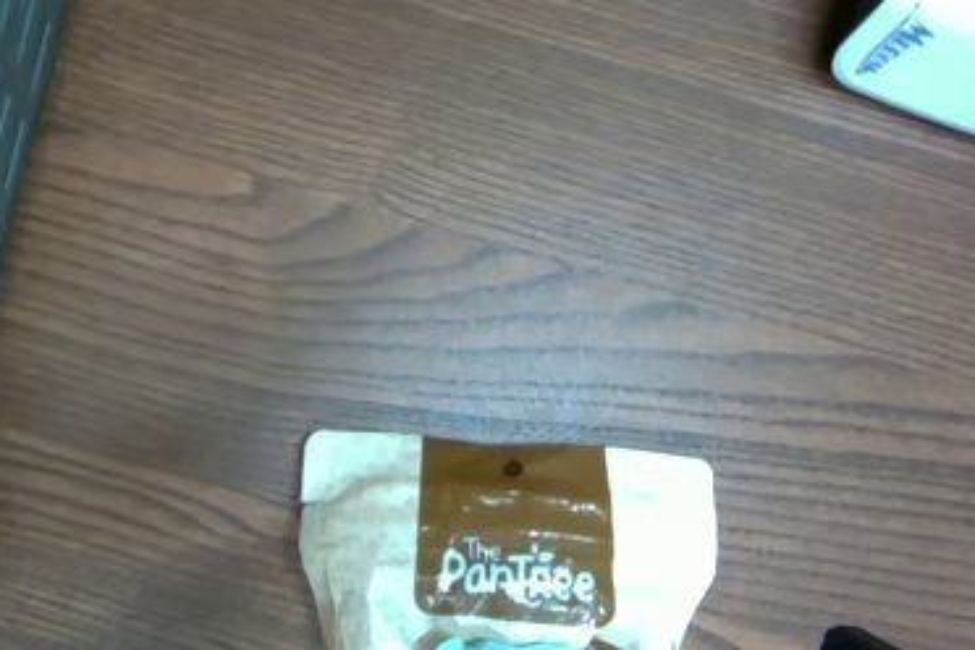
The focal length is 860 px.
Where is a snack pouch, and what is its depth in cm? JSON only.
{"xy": [509, 562], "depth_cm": 29.6}
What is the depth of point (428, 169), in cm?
34.8
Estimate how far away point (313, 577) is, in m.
0.310
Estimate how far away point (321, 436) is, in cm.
32.2
